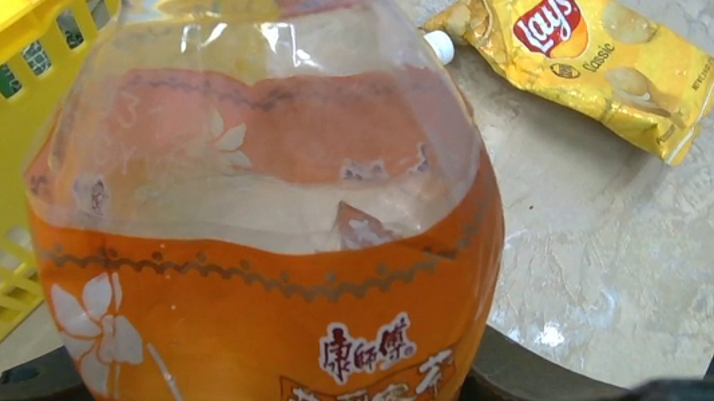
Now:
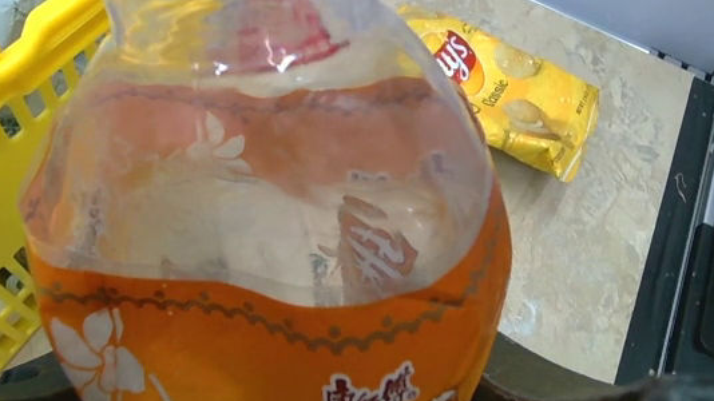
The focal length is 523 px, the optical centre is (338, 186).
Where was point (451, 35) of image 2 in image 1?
out of view
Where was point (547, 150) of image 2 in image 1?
[654, 126]
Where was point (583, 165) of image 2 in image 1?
[692, 148]
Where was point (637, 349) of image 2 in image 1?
out of view
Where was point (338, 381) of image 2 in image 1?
moved
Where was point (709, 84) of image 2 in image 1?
out of view
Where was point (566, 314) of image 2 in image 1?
[649, 312]
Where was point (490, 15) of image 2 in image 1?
out of view
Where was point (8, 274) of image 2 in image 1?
hidden
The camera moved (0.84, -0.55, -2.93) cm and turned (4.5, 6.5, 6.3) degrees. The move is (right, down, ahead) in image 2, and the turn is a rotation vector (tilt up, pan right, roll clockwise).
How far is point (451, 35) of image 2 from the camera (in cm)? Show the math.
In image 1: out of view, so can't triangulate
Estimated depth ≈ 53.4 cm
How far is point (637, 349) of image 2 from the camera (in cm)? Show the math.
In image 1: out of view, so can't triangulate
Estimated depth ≈ 42.3 cm
